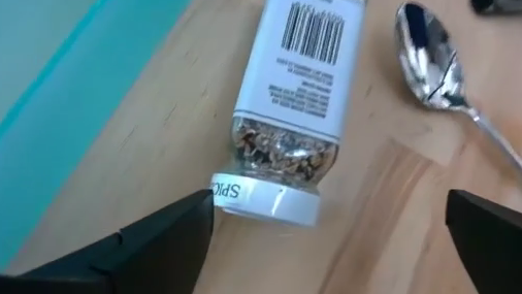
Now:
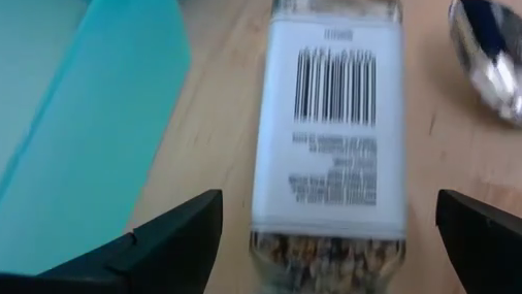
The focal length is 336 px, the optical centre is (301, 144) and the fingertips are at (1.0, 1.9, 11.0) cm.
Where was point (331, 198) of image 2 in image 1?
[296, 105]
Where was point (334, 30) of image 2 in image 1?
out of view
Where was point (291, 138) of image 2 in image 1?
[275, 60]
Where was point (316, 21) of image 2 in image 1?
out of view
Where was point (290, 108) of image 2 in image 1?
[279, 40]
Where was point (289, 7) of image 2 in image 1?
out of view
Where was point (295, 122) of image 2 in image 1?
[281, 49]
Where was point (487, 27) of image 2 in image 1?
[418, 27]
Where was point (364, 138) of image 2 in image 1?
[325, 73]
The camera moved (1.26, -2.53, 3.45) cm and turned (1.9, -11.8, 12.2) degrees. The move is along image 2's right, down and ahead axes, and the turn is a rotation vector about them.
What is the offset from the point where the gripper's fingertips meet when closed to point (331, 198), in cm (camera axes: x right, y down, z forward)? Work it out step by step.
In image 1: (296, 105)
Lens distortion: small
With the camera's turn undone = (296, 105) rotated by (-1.9, 11.8, -12.2) degrees = (358, 110)
Shift in y = 110 − 198 = -88 px
Pixels from centre = 110 − 144 = -34 px
Depth = (focal length × move down − pixels from centre × move ahead) / shift = (336 × (-2.53) − (-34) × 3.45) / (-88) = (-850.08 − (-117.3)) / (-88) = -732.78 / (-88) = 8.3 cm
Right of the camera = (x − centre x) × depth / focal length = (331 − 301) × 8.3 / 336 = 0.7 cm
Down from the camera = (y − centre y) × depth / focal length = (198 − 144) × 8.3 / 336 = 1.3 cm
Offset = (right, down, depth) − fingertips = (0.7, 1.3, 8.3) − (1.0, 1.9, 11.0) = (-0.3, -0.6, -2.7) cm
Would the fingertips close on that exact spot? maybe
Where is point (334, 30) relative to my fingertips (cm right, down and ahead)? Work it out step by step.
In image 1: out of view, so can't triangulate
Estimated depth ≈ 9.8 cm
Right of the camera = (x − centre x) × depth / focal length = (334 − 301) × 9.8 / 336 = 1.0 cm
Down from the camera = (y − centre y) × depth / focal length = (30 − 144) × 9.8 / 336 = -3.3 cm
Offset = (right, down, depth) − fingertips = (1.0, -3.3, 9.8) − (1.0, 1.9, 11.0) = (0.0, -5.2, -1.2) cm
Would the fingertips close on that exact spot? no
